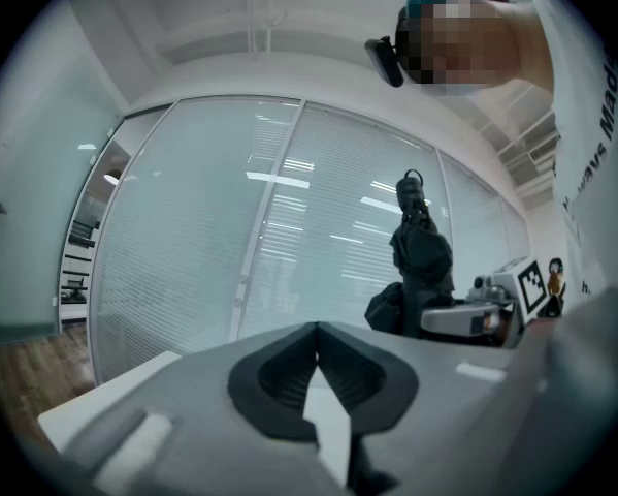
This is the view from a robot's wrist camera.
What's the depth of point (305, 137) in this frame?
81.8 centimetres
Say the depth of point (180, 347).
51.2 centimetres
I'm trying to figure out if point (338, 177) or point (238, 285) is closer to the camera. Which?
point (238, 285)
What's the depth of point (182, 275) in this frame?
58.1 centimetres
